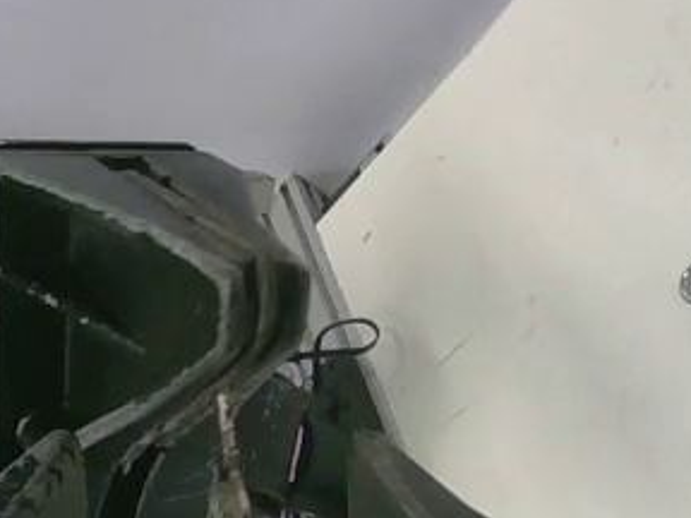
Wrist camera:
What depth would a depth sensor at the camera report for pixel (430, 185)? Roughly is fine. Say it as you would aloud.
sixty-nine centimetres
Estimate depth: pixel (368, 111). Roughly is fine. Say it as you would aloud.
eighty-three centimetres
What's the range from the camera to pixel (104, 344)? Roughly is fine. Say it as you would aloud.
eighteen centimetres
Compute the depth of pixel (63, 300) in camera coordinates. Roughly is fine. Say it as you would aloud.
eighteen centimetres
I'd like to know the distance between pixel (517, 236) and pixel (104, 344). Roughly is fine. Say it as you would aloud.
forty-six centimetres
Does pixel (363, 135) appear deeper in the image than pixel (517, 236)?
yes
